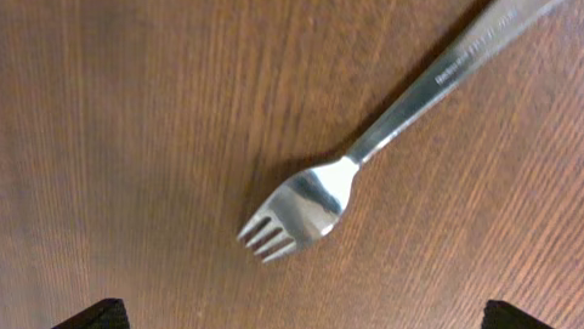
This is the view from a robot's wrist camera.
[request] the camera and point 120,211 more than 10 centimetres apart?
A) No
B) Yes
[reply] B)
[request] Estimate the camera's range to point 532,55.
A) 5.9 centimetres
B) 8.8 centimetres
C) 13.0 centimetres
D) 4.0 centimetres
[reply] C)
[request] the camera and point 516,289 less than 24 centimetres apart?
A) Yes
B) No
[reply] A)
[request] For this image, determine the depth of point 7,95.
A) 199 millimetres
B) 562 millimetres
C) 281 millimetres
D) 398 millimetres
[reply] A)
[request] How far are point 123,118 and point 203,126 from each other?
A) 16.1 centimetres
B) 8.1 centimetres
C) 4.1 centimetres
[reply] C)
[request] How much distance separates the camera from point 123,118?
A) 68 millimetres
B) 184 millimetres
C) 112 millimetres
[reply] B)
